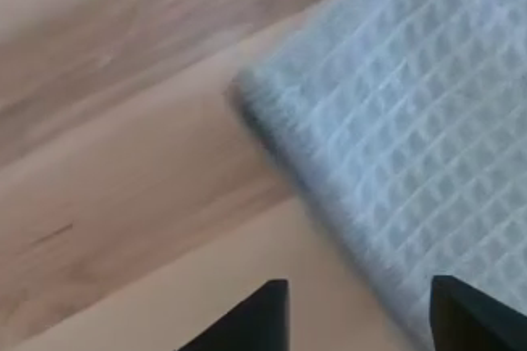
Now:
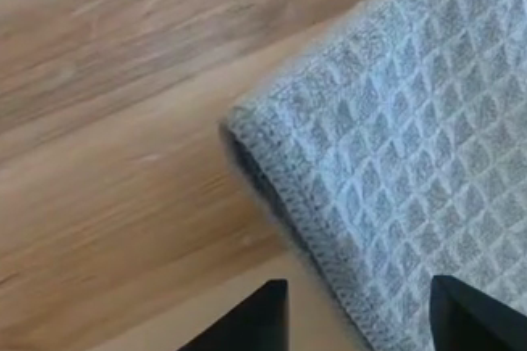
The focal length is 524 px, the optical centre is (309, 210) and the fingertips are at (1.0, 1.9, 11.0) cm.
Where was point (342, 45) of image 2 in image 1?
[324, 20]
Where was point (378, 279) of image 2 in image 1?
[368, 214]
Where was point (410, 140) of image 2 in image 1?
[389, 97]
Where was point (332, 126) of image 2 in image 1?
[319, 87]
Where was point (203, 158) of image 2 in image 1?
[221, 120]
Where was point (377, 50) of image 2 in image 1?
[355, 22]
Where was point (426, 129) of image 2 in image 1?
[403, 87]
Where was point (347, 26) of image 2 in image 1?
[328, 4]
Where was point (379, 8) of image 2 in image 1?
out of view
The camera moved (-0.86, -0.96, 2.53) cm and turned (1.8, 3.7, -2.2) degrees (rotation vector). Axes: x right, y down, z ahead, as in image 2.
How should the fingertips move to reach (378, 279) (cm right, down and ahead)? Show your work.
Same point in image 1: (368, 214)
Lens distortion: small
With the camera's turn undone = (368, 214) rotated by (-1.8, -3.7, 2.2) degrees = (333, 232)
Parallax in y = 232 - 279 = -47 px
Pixels from centre = 232 - 210 = 22 px
Depth = (focal length × move down - pixels from centre × move ahead) / parallax = (524 × (-0.96) - 22 × 2.53) / (-47) = (-503.04 - 55.66) / (-47) = -558.7 / (-47) = 11.9 cm
Right of the camera = (x - centre x) × depth / focal length = (378 - 309) × 11.9 / 524 = 1.6 cm
Down from the camera = (y - centre y) × depth / focal length = (279 - 210) × 11.9 / 524 = 1.6 cm
From the fingertips = (right, down, depth) - fingertips = (1.6, 1.6, 11.9) - (1.0, 1.9, 11.0) = (0.6, -0.3, 0.9) cm
Between the fingers? maybe
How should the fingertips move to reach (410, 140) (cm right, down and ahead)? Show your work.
Same point in image 1: (389, 97)
Lens distortion: small
With the camera's turn undone = (389, 97) rotated by (-1.8, -3.7, 2.2) degrees = (358, 117)
Parallax in x = 358 - 410 = -52 px
Pixels from centre = 358 - 309 = 49 px
Depth = (focal length × move right - pixels from centre × move ahead) / parallax = (524 × (-0.86) - 49 × 2.53) / (-52) = (-450.64 - 123.97) / (-52) = -574.61 / (-52) = 11.1 cm
Right of the camera = (x - centre x) × depth / focal length = (410 - 309) × 11.1 / 524 = 2.1 cm
Down from the camera = (y - centre y) × depth / focal length = (140 - 210) × 11.1 / 524 = -1.5 cm
From the fingertips = (right, down, depth) - fingertips = (2.1, -1.5, 11.1) - (1.0, 1.9, 11.0) = (1.1, -3.4, 0.1) cm
Between the fingers? no
